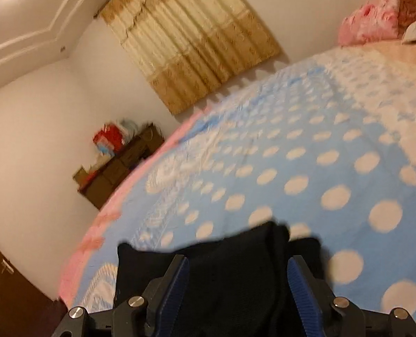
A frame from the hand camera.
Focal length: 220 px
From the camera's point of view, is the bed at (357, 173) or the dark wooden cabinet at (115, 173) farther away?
The dark wooden cabinet.
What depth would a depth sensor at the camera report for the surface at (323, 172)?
Roughly 22cm.
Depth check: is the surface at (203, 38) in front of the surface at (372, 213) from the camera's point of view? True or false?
False.
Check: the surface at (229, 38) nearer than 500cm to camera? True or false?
True.
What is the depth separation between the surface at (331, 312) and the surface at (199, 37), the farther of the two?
Roughly 198cm.
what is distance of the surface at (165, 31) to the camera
Roughly 208cm.
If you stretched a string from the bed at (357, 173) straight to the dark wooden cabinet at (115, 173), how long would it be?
Roughly 222cm.
